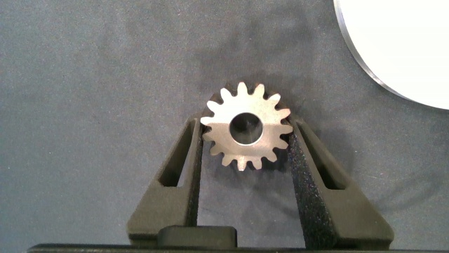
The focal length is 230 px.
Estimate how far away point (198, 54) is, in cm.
12.0
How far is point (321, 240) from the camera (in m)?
0.073
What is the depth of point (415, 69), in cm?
10.8
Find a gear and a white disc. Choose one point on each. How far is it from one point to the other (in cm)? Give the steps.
Gear: at (248, 128), depth: about 12.5 cm
White disc: at (395, 30), depth: about 10.4 cm
Gap across the image: about 8.0 cm
Depth gap = 12.5 - 10.4 = 2.1 cm
Distance = sqrt(gap across the image^2 + depth gap^2) = sqrt(8.0^2 + 2.1^2) = 8.3 cm
